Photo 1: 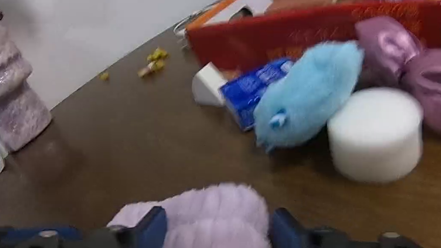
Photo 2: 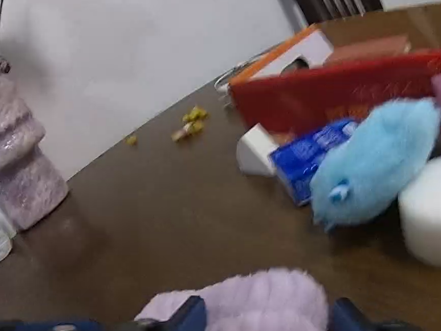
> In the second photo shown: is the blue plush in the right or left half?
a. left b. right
b
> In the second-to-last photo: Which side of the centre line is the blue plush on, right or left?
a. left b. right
b
